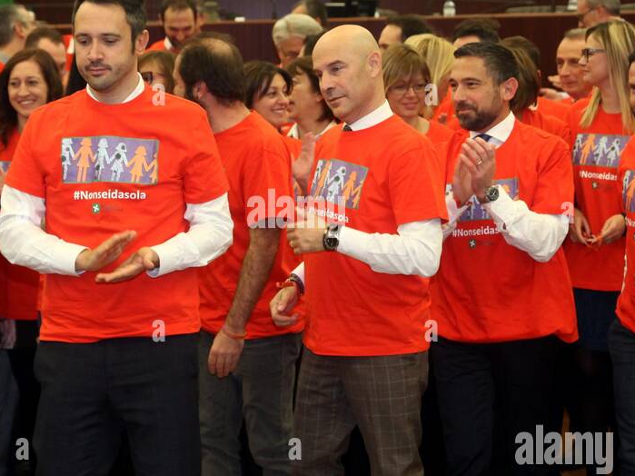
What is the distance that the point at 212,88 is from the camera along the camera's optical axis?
13.0ft

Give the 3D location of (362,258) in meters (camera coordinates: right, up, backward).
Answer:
(0.11, -0.05, -3.32)

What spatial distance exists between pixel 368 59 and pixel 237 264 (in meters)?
0.91

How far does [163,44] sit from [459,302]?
330 centimetres

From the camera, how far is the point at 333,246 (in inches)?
130

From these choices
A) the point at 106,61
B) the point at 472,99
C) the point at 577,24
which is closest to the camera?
the point at 106,61

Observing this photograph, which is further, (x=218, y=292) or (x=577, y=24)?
(x=577, y=24)

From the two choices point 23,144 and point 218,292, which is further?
point 218,292

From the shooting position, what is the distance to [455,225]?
3.79 m

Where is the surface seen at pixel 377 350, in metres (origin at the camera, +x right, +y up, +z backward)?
(0.16, -0.30, -3.45)

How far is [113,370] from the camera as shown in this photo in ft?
10.3

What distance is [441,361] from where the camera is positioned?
379 cm

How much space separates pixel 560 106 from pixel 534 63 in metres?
0.21

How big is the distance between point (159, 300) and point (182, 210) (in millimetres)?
247

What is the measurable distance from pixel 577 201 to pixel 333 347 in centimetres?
156

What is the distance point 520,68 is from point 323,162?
81 cm

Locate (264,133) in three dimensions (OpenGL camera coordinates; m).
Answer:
(-0.16, 0.32, -3.97)

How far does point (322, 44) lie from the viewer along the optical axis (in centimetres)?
348

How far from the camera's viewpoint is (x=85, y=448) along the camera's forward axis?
315 cm

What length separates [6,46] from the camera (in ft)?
20.9

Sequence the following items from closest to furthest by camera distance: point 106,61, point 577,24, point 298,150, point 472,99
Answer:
point 106,61
point 472,99
point 298,150
point 577,24

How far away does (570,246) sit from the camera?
479 centimetres

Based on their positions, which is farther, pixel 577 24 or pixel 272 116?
pixel 577 24
